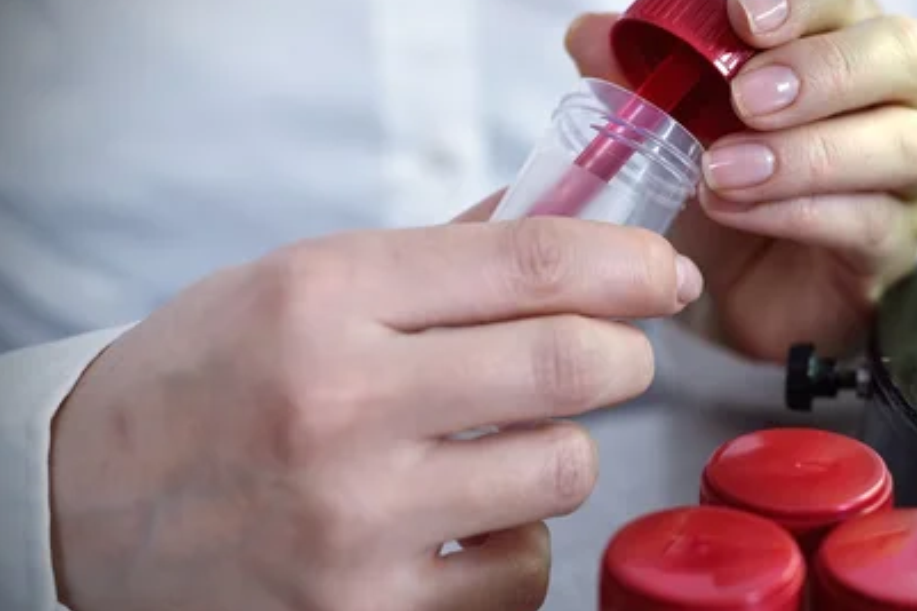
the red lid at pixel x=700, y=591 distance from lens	36.7 cm.
